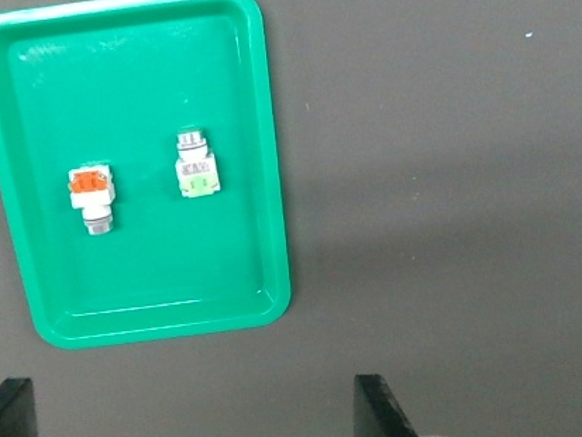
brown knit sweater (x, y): No brown knit sweater visible.
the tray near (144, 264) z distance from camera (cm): 56
